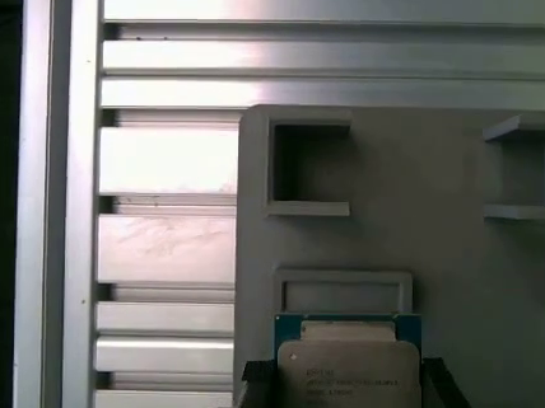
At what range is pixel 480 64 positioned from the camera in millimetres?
221

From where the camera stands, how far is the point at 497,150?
0.213 m

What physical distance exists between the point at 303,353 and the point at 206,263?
93 millimetres

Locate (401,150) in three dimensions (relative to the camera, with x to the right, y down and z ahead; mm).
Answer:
(57, -23, 218)

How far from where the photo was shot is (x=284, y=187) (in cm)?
21.3

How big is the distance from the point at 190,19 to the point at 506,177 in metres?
0.159

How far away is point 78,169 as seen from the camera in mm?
238

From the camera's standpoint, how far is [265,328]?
223 mm

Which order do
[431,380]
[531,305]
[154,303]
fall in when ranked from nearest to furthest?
1. [431,380]
2. [531,305]
3. [154,303]

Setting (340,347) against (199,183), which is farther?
(199,183)

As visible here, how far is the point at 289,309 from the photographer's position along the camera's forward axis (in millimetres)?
212

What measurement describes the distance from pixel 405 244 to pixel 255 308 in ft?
0.233

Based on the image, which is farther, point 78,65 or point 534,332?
point 78,65

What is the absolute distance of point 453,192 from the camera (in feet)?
0.706

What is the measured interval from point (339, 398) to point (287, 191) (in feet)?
0.301

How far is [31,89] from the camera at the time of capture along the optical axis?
9.39 inches

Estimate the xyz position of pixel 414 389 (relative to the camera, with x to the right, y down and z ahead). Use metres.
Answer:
(0.042, 0.055, 0.148)

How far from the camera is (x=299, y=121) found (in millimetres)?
185

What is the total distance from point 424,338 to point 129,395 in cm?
13.5

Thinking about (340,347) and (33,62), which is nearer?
(340,347)

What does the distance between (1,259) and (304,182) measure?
1086 millimetres

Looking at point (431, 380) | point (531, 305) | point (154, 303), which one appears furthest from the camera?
point (154, 303)

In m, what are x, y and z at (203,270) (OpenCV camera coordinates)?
(-0.031, 0.030, 0.234)
